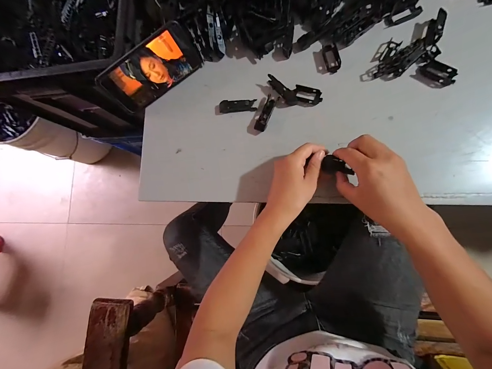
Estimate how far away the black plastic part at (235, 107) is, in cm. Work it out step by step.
Edges: (218, 109), (257, 108)
Actual size across the line of sight: about 6.8 cm
Size in the image = sqrt((257 - 218)^2 + (109 - 108)^2) = 39 px
Focal length: about 210 px
Distance = focal length * actual size / size in the image = 210 * 6.8 / 39 = 36.6 cm
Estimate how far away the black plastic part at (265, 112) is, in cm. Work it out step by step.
Edges: (273, 97), (257, 130)
Actual size across the line of sight: about 6.5 cm
Size in the image = sqrt((273 - 257)^2 + (130 - 97)^2) = 37 px
Distance = focal length * actual size / size in the image = 210 * 6.5 / 37 = 36.9 cm
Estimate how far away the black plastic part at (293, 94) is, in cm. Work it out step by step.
Edges: (267, 82), (322, 100)
Actual size across the line of sight: about 9.7 cm
Size in the image = sqrt((322 - 267)^2 + (100 - 82)^2) = 58 px
Distance = focal length * actual size / size in the image = 210 * 9.7 / 58 = 35.1 cm
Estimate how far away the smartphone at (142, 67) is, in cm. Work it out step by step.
Edges: (110, 98), (191, 38)
Actual size across the line of sight: about 17.8 cm
Size in the image = sqrt((191 - 110)^2 + (98 - 38)^2) = 101 px
Distance = focal length * actual size / size in the image = 210 * 17.8 / 101 = 37.0 cm
